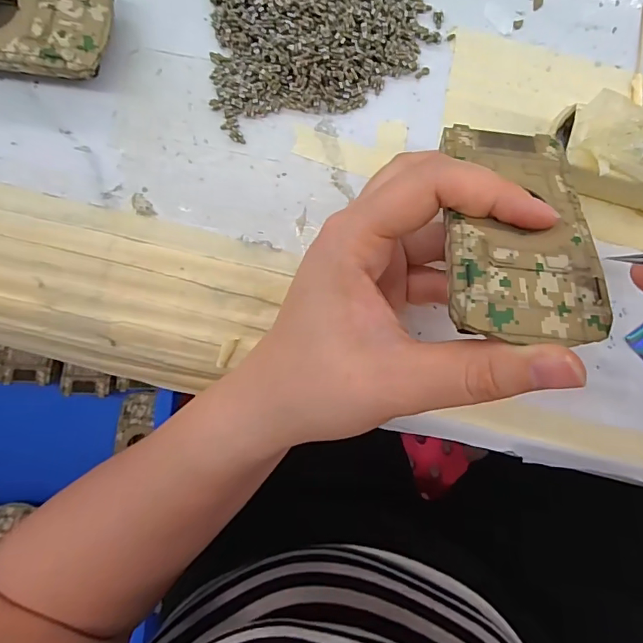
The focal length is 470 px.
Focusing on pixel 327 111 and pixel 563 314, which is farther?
pixel 327 111

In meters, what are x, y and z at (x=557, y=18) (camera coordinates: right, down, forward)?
(0.124, -0.159, 0.214)

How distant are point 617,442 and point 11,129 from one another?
33.4 cm

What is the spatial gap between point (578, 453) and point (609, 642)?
289 mm

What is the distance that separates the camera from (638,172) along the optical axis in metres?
0.180

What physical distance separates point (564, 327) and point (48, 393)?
536 mm

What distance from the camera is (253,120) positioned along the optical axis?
0.768 feet

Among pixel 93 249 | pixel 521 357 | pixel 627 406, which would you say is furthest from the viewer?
pixel 93 249

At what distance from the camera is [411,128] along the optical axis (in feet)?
0.738

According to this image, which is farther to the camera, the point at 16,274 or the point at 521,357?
the point at 16,274

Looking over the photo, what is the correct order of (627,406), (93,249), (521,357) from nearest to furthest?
1. (521,357)
2. (627,406)
3. (93,249)

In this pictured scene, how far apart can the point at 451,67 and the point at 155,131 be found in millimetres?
154

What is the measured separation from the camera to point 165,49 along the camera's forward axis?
238 mm

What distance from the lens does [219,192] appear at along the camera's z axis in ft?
0.780

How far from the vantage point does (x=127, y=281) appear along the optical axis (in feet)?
0.775

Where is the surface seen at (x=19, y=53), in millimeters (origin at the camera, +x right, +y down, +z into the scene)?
(-137, -125, 223)

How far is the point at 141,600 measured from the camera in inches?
11.23

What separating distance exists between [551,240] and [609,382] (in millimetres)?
105

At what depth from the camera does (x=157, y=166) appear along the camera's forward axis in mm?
241

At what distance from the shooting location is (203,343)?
0.765 ft

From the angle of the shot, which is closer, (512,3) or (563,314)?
(563,314)

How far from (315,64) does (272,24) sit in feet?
0.108

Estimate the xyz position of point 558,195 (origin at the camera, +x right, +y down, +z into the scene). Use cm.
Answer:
(8.9, -4.7, 16.1)
